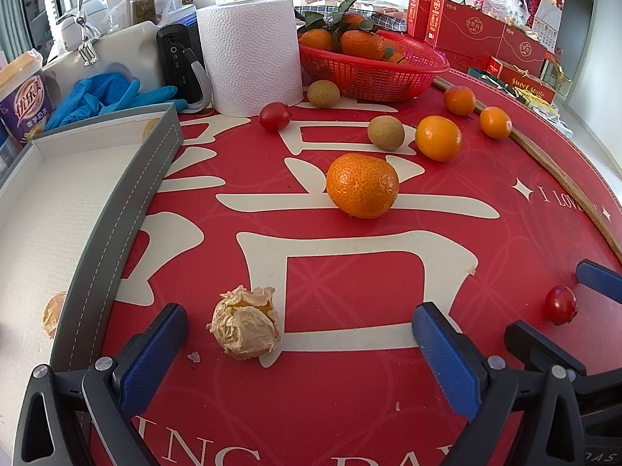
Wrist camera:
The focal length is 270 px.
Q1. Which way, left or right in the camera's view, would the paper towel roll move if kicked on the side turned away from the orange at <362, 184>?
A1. Right.

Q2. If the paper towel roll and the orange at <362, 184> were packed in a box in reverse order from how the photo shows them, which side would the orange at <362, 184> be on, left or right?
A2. Left.

